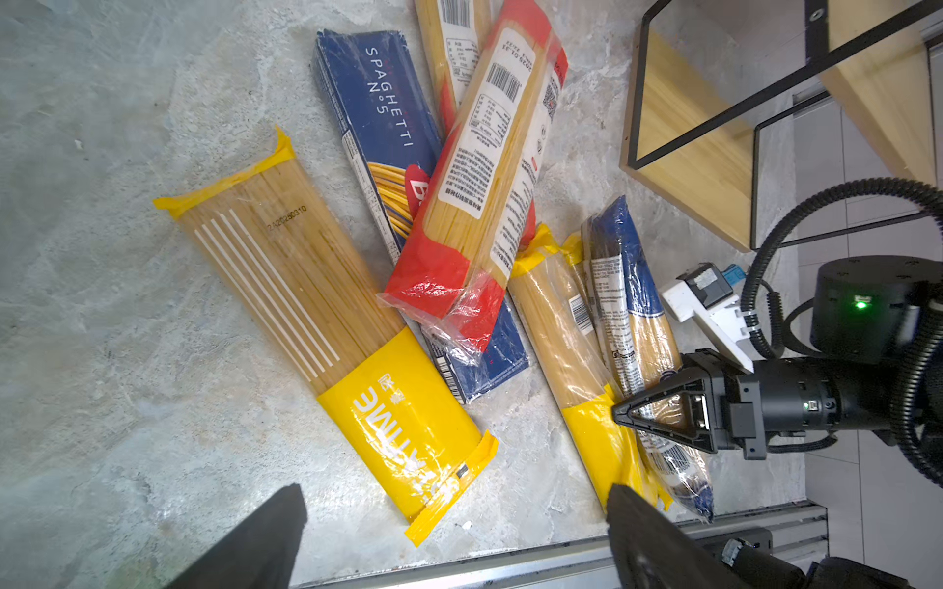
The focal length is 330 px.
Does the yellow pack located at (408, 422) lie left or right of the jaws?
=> left
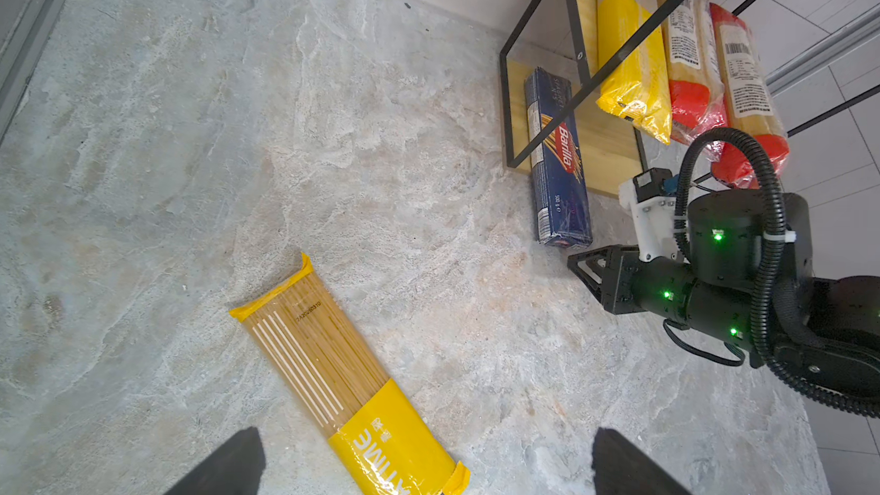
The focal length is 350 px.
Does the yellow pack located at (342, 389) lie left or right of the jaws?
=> left
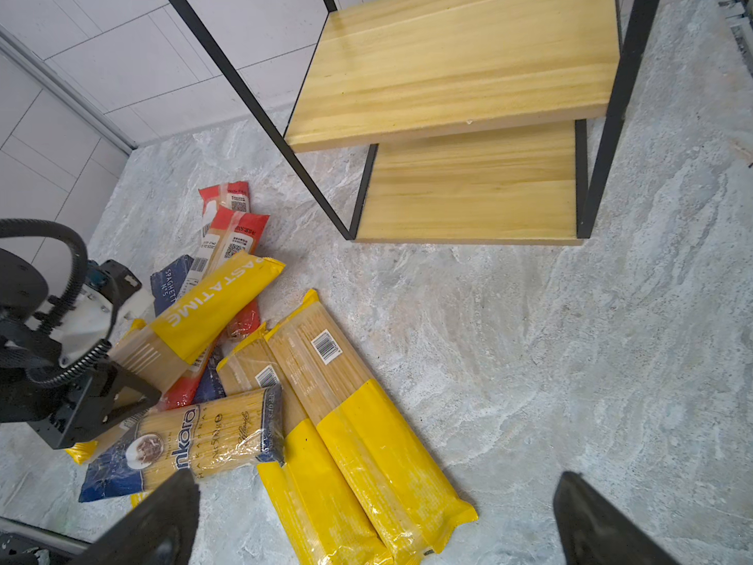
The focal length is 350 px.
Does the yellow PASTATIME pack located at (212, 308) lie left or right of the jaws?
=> left
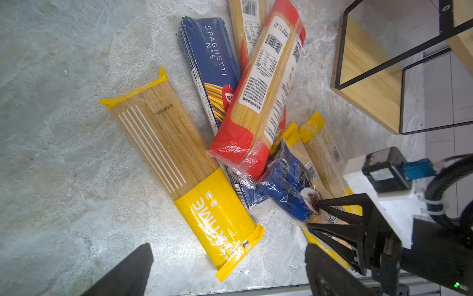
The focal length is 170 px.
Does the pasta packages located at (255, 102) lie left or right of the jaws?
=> right
